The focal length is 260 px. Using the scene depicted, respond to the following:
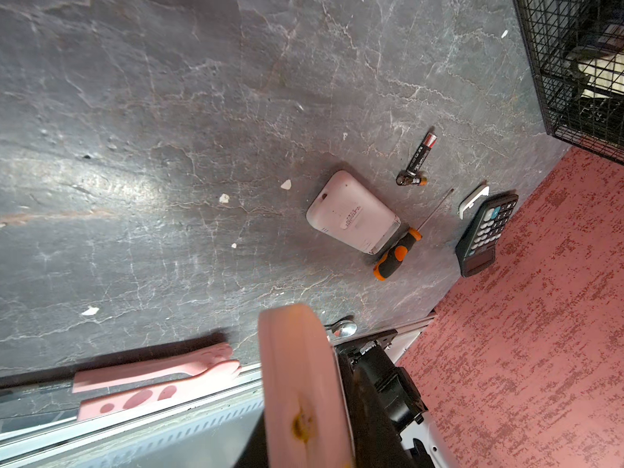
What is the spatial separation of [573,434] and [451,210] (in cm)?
55.0

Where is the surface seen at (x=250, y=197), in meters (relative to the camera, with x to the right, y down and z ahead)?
(-0.046, -0.026, 0.198)

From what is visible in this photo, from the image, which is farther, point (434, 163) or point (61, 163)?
point (434, 163)

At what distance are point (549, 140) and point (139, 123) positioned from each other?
22.98 inches

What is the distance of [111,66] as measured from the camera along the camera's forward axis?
122mm

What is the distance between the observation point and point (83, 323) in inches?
7.49

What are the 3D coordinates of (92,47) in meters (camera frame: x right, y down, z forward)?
(-0.093, -0.074, 0.115)

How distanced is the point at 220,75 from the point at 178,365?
22.8 cm

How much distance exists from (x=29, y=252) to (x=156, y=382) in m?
0.152

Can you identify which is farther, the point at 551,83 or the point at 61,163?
the point at 551,83

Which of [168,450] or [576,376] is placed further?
[576,376]

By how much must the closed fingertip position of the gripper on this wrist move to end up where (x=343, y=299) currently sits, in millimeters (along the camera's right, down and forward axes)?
(43, 38, 285)

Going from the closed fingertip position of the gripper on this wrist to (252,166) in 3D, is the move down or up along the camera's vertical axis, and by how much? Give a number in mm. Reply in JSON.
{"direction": "up", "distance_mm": 94}

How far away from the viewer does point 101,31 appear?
4.49 inches

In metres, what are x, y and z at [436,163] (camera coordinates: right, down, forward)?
(0.146, -0.076, 0.299)

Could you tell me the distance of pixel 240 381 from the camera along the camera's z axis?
0.357m

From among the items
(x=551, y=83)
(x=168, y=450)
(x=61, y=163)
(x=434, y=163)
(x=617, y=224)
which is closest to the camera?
(x=61, y=163)

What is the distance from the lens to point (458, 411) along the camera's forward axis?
2.244 feet

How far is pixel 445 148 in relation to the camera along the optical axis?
0.292 m

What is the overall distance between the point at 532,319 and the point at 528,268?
109 millimetres

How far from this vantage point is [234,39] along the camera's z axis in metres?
0.137

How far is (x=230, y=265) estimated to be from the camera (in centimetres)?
22.8

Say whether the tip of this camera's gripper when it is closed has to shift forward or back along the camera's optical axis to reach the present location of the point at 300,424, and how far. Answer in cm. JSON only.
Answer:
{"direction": "back", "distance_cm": 3.4}

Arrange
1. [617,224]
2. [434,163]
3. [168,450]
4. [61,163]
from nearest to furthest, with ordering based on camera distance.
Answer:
[61,163] < [434,163] < [168,450] < [617,224]

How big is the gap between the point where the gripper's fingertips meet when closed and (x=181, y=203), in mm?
137

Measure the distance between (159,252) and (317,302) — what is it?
20.6cm

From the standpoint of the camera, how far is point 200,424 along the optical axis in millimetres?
373
